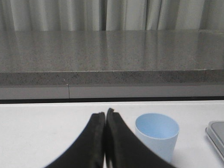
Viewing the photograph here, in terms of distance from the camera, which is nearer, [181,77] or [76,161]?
[76,161]

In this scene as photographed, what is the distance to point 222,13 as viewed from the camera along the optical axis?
1.16 meters

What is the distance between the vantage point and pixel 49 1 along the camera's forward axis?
107.8cm

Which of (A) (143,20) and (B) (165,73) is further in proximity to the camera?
(A) (143,20)

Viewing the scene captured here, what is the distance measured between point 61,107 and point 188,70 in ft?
1.18

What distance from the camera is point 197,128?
49.8 cm

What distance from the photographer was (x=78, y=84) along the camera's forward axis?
57.8 cm

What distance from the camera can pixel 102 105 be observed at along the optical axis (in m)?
0.59

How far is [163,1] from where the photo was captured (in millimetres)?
1089

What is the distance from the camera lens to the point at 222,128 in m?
0.44

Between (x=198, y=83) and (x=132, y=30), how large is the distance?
63.6cm

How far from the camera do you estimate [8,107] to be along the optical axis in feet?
1.88

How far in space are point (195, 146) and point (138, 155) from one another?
1.352 feet

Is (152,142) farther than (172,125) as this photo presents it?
No

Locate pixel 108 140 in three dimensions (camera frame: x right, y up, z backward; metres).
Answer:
(-0.002, -0.028, -0.104)

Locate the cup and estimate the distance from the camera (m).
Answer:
(157,132), 0.414 m

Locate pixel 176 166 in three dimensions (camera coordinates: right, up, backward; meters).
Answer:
(0.118, -0.150, -0.396)

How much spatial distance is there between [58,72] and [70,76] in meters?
0.03
